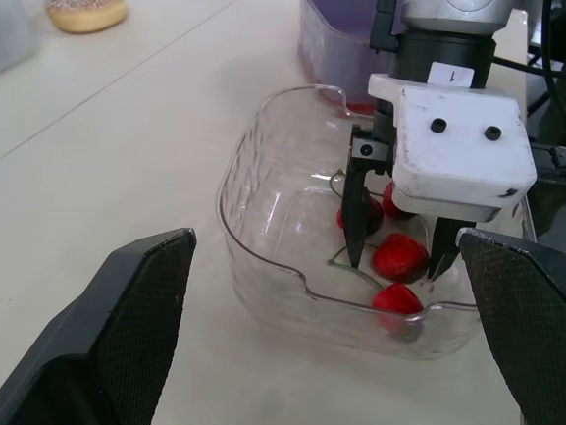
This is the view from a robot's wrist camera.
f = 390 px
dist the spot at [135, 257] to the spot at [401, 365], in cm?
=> About 17.6cm, straight-line.
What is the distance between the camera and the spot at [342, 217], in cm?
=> Roughly 23.6cm from the viewpoint.
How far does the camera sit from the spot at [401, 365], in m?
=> Depth: 0.205m.
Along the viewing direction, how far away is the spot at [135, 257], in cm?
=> 7.5cm.
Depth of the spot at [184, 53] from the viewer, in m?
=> 0.425m, roughly.
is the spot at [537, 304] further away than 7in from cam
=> No.
